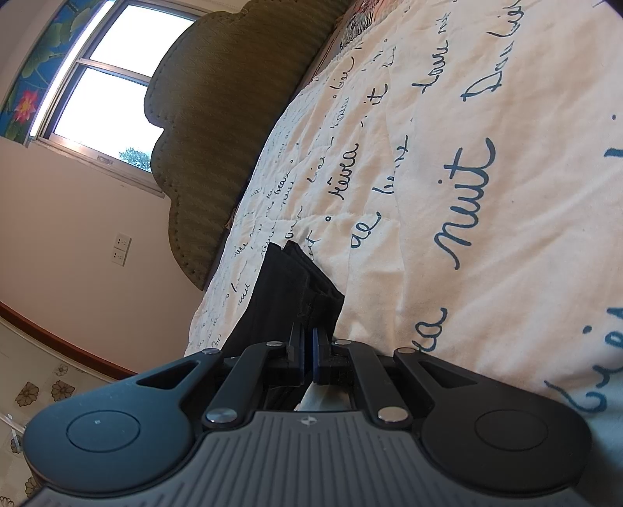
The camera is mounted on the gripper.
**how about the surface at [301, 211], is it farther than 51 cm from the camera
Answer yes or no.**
No

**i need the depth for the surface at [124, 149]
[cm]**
134.2 cm

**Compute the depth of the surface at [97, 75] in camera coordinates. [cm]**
114.9 cm

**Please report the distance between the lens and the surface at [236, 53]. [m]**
1.311 m

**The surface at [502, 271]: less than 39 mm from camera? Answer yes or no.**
No

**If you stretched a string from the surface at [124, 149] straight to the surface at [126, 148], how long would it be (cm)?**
1.3 cm

